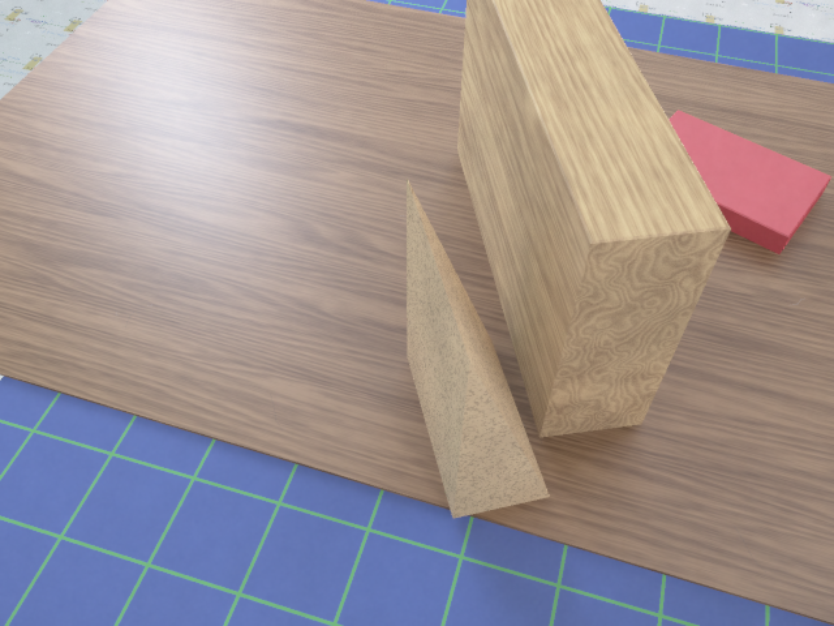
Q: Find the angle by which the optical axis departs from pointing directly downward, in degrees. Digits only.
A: 39
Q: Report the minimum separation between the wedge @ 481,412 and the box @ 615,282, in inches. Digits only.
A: 0.2
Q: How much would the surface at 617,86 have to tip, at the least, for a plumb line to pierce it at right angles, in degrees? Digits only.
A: 0
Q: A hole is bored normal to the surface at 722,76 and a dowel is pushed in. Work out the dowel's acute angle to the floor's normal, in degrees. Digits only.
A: 0
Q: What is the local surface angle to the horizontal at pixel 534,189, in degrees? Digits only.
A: 90
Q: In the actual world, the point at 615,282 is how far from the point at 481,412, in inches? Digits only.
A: 3.0
